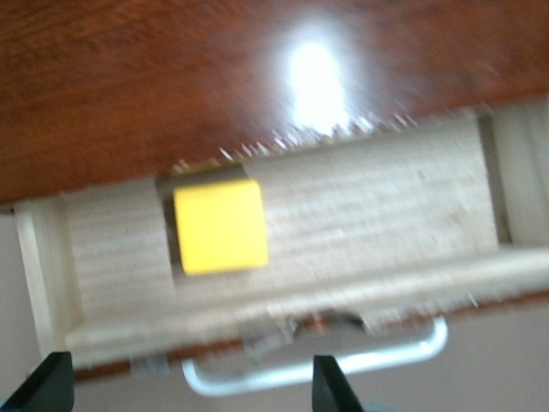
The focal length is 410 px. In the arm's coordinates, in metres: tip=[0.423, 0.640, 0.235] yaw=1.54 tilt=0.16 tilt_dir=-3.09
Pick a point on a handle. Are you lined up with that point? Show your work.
Handle: pixel (215, 386)
Going straight down, the gripper lands at: (206, 323)
Error right in the picture ≈ 0.004 m
Error up in the picture ≈ -0.043 m
Picture right, in the arm's axes = (cos(yaw), sin(yaw)) = (cos(1.54), sin(1.54)) = (0.031, 1.000)
Picture up, in the arm's axes = (-sin(yaw), cos(yaw)) = (-1.000, 0.031)
Move = error right × picture right + error up × picture up = 0.004 × (0.031, 1.000) + (-0.043) × (-1.000, 0.031) = (0.043, 0.003) m
Target = tip + move = (0.423, 0.640) + (0.043, 0.003) = (0.466, 0.643) m
Length of the move = √(0.043² + 0.003²) = 0.043 m
Lined up (within 0.02 m)? 0.043 ≥ 0.02, so no
